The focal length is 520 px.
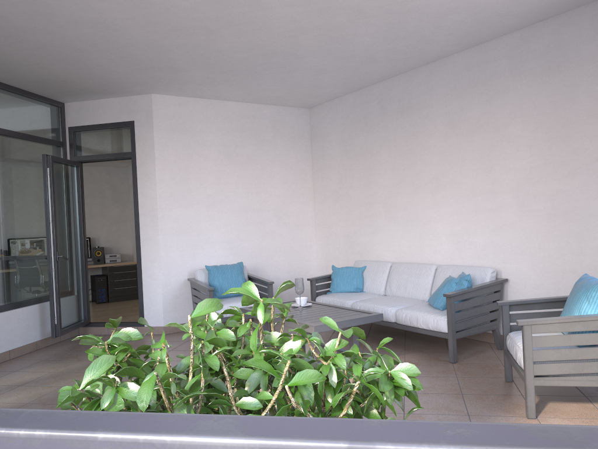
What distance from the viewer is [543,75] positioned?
449 cm

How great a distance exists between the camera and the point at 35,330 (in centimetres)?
574

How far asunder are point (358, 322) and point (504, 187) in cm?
196

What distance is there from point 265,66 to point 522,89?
2.50 meters

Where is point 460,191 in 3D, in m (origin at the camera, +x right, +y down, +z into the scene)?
(1.65, -0.34, 5.29)

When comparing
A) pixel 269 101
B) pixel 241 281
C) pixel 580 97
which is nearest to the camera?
pixel 580 97

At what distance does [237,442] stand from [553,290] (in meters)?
4.69

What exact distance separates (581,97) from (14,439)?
4721 millimetres

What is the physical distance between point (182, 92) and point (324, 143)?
2065mm

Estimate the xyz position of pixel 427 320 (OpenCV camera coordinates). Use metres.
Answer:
(1.15, 0.86, 4.64)

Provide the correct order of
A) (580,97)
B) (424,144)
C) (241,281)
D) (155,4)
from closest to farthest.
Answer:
(155,4) → (580,97) → (424,144) → (241,281)

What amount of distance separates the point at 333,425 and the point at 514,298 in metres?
4.86

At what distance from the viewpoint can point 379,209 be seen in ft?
20.7

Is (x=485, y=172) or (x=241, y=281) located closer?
(x=485, y=172)

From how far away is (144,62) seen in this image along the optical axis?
5.04 meters

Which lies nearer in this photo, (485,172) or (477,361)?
(477,361)

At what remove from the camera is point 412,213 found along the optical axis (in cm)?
586

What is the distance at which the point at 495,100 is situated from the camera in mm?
4897

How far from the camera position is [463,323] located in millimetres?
4499

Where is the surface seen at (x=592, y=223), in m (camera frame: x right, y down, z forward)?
(2.38, -0.01, 4.19)

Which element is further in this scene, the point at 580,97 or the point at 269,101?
the point at 269,101

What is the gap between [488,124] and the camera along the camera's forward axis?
4974 mm

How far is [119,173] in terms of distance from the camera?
35.2 ft
